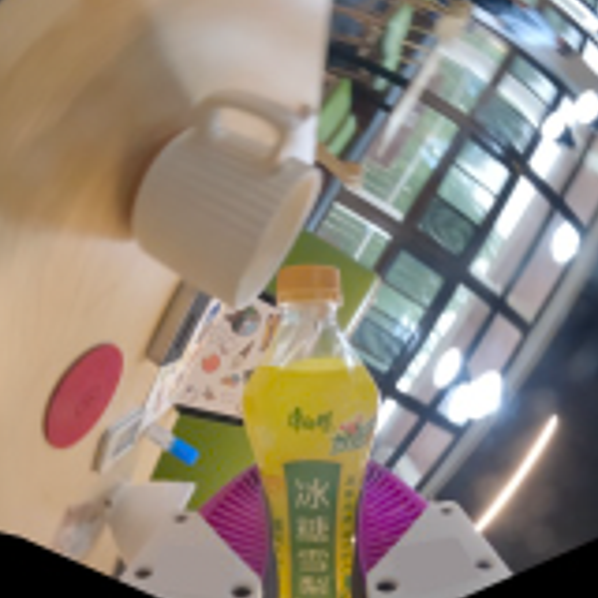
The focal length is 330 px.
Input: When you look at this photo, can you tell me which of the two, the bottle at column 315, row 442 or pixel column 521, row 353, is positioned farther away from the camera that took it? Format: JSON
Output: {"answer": "pixel column 521, row 353"}
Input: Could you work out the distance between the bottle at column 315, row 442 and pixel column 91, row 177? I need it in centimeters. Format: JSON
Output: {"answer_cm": 13.9}
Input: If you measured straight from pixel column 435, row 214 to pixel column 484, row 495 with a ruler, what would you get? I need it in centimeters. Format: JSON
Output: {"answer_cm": 246.9}
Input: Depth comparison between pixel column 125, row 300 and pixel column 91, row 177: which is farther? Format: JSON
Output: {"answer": "pixel column 125, row 300"}
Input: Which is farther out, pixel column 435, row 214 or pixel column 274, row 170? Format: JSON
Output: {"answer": "pixel column 435, row 214"}
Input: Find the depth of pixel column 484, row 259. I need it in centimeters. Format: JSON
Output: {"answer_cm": 250.0}
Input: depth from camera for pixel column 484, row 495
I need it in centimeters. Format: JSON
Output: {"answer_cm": 209.5}
